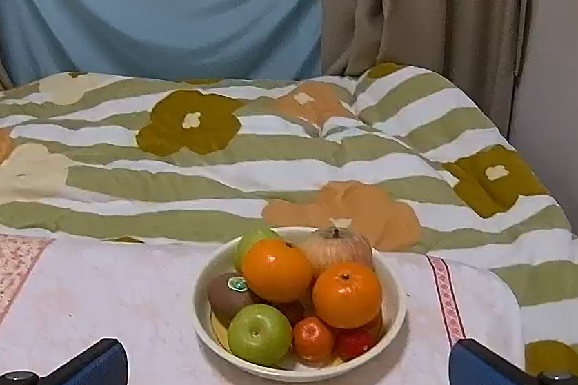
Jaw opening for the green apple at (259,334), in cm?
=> approx. 5.2 cm
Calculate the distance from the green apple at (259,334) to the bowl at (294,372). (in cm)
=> approx. 4.1 cm
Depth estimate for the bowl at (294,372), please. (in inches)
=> approx. 15.5 in
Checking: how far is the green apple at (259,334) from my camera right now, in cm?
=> approx. 40.6 cm
